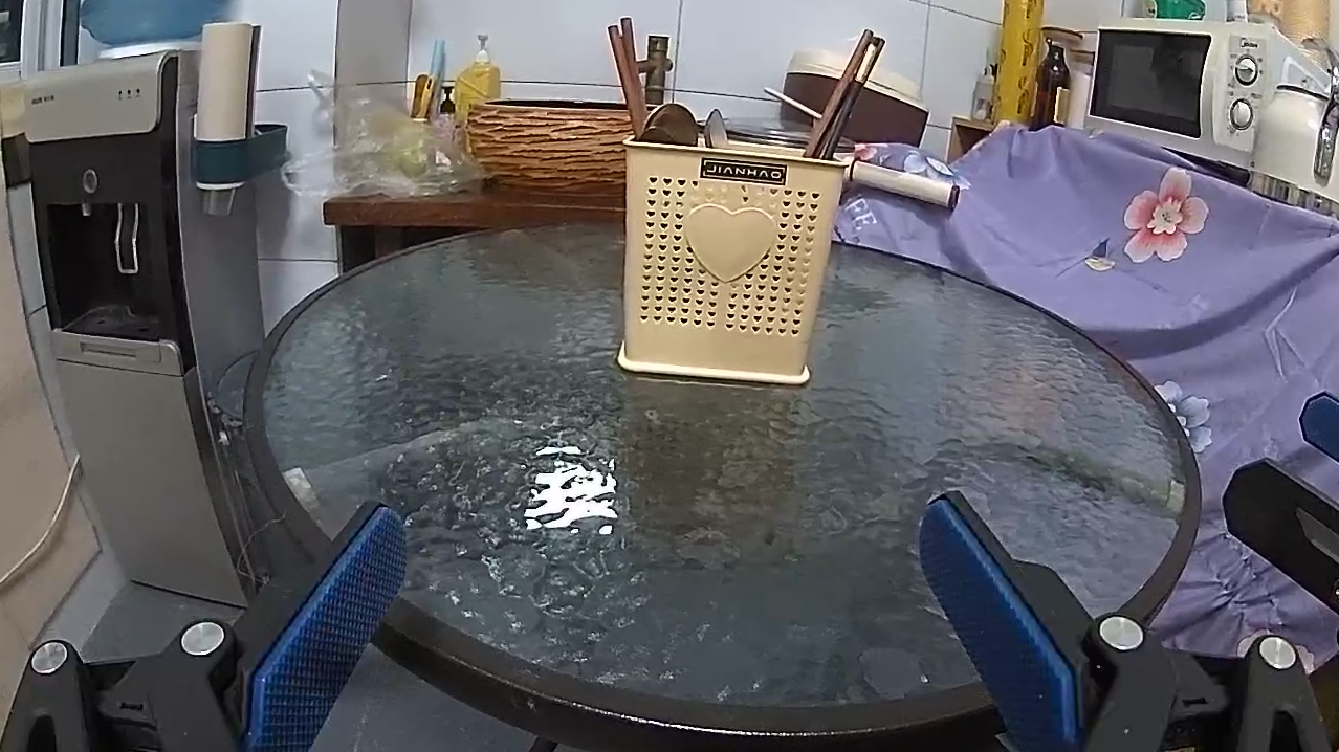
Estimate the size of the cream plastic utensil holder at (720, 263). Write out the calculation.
Actual span ≈ 13.1 cm
Edges: (625, 257), (826, 269)
Span in pixels = √((826 - 625)² + (269 - 257)²) = 201 px
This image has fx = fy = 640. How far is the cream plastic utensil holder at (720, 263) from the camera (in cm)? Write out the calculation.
Depth = focal length · actual span / span in pixels = 640 · 13.1 / 201 = 41.7 cm
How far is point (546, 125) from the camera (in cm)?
93.8
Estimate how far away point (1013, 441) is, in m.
0.384
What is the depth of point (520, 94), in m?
1.317
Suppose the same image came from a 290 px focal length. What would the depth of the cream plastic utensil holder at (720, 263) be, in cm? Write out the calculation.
Depth = focal length · actual span / span in pixels = 290 · 13.1 / 201 = 18.9 cm
